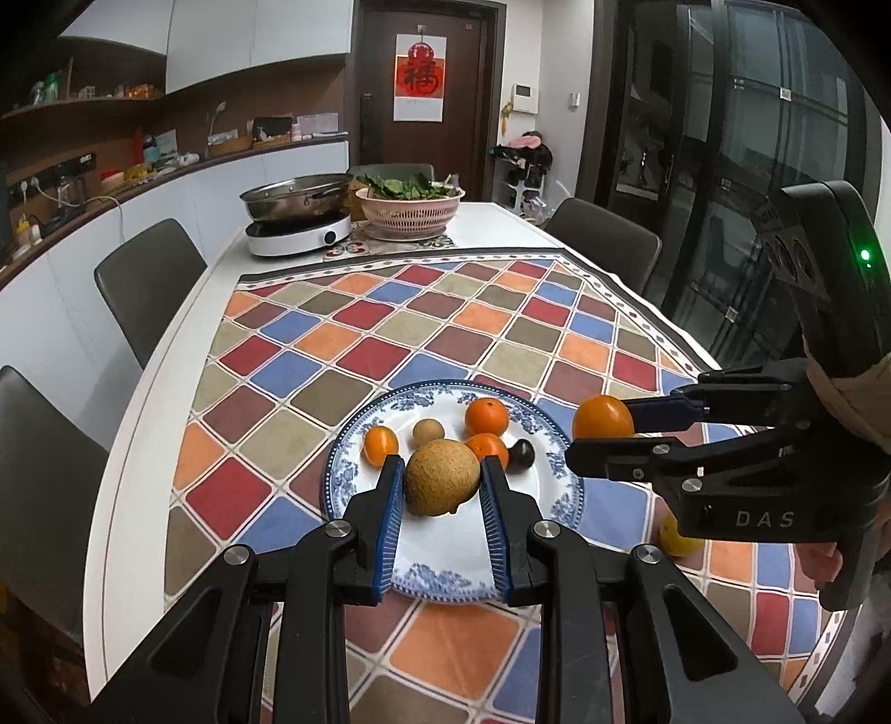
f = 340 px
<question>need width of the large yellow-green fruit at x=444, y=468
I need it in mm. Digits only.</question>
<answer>24</answer>
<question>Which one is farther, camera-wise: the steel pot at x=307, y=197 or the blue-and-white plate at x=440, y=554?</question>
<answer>steel pot</answer>
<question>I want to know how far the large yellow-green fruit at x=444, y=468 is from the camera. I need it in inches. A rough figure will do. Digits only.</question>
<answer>4</answer>
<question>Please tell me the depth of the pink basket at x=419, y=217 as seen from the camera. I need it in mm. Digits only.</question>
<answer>653</answer>
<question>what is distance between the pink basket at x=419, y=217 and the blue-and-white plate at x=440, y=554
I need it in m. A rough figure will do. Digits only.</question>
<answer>0.63</answer>
